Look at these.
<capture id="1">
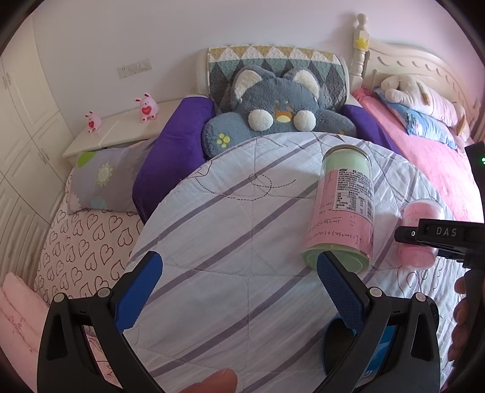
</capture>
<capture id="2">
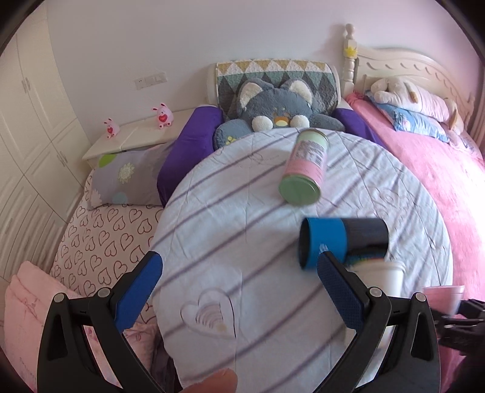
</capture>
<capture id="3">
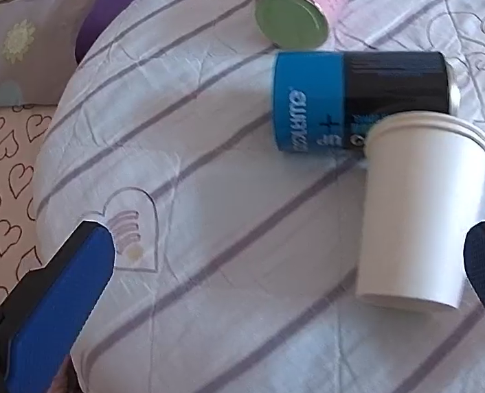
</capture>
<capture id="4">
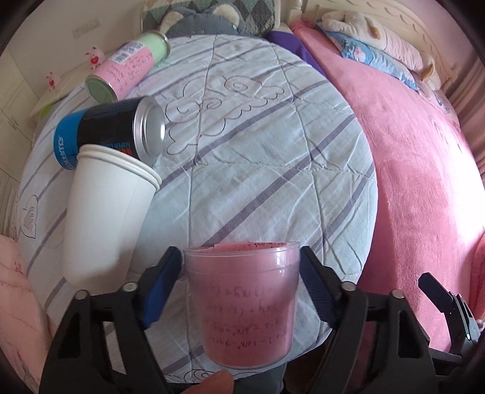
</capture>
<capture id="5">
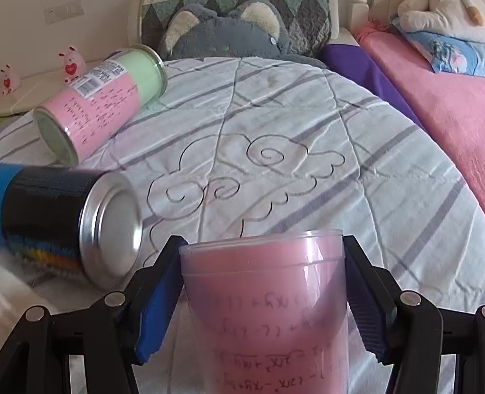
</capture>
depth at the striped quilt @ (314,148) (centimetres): 22.5
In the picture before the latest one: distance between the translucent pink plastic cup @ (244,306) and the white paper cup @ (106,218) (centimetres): 9.5
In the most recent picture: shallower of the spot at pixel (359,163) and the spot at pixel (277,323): spot at pixel (277,323)
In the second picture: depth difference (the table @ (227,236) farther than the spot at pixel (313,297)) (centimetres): 6.9
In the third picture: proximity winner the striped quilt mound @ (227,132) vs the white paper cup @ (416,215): white paper cup
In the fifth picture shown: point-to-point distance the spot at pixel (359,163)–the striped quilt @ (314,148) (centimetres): 3.8
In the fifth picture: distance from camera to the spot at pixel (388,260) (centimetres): 15.1
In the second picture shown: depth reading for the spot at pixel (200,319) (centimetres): 18.5
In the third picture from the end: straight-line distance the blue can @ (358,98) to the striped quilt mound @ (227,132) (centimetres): 10.7
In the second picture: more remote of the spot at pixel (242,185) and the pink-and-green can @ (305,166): spot at pixel (242,185)
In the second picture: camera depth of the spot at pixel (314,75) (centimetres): 79.2
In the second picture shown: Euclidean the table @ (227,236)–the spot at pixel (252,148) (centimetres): 20.8
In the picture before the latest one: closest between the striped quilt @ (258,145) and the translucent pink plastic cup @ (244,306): translucent pink plastic cup
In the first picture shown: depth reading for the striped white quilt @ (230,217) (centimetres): 21.1
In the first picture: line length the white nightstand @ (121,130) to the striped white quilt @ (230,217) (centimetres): 104.6
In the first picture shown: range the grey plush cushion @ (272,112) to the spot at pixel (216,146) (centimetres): 26.2
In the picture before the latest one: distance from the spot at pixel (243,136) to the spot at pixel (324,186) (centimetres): 9.0
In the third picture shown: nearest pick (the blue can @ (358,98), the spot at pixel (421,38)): blue can @ (358,98)
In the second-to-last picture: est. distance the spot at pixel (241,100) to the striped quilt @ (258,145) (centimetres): 7.0
